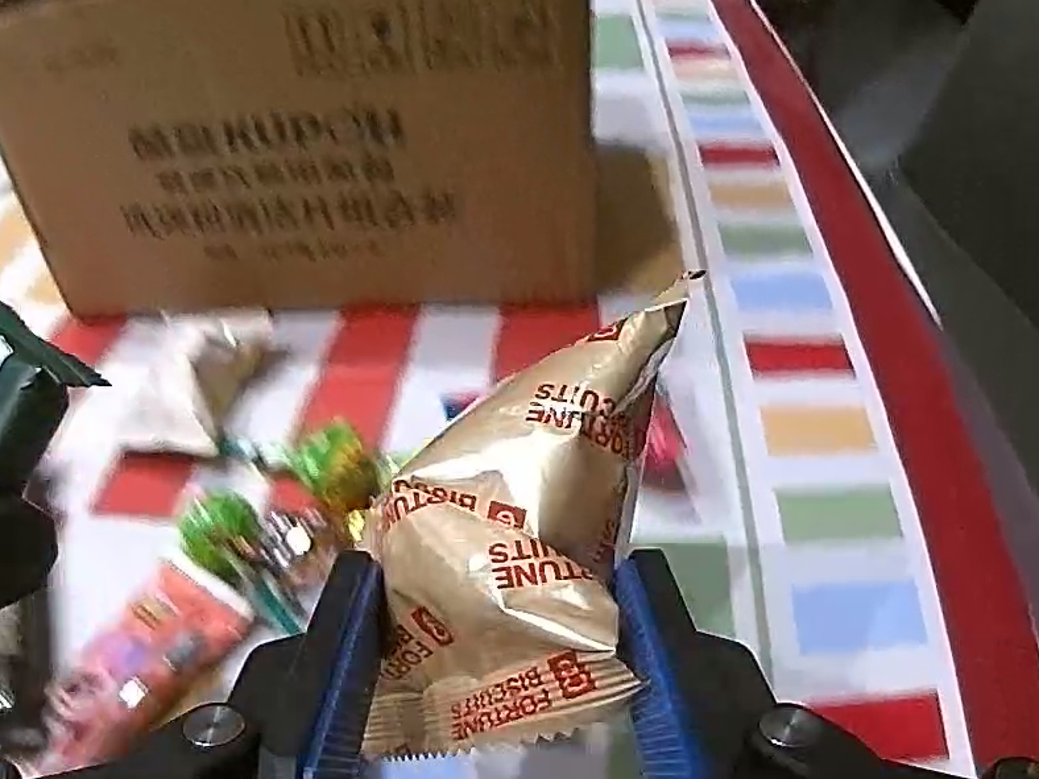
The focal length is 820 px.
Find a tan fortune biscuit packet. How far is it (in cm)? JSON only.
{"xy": [497, 538], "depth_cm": 10.6}
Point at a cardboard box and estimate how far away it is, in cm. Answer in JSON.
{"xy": [314, 91], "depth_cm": 25.3}
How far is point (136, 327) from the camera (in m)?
0.33
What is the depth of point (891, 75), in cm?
214.5
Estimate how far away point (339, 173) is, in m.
0.28
